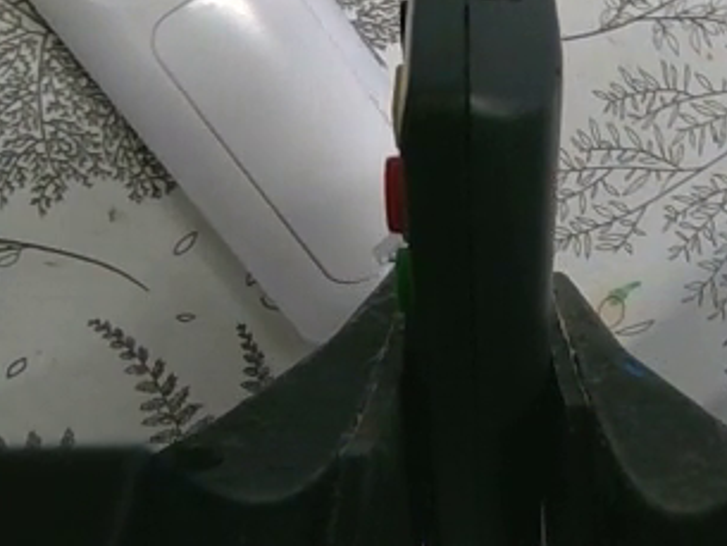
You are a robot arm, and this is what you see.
distance from camera to the black remote at (480, 120)	7.1 cm
range the white remote at (156, 25) to the black remote at (480, 120)	10.7 cm
the surface at (437, 251) vs the white remote at (156, 25) nearer	the surface at (437, 251)
